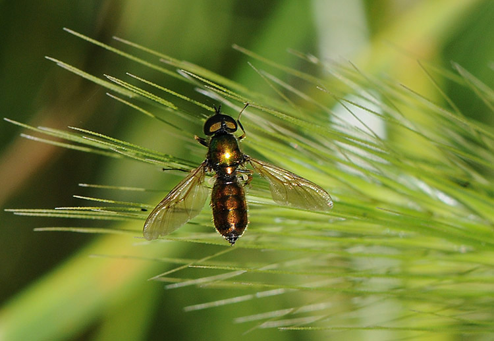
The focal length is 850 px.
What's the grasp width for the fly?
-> 1.1 centimetres
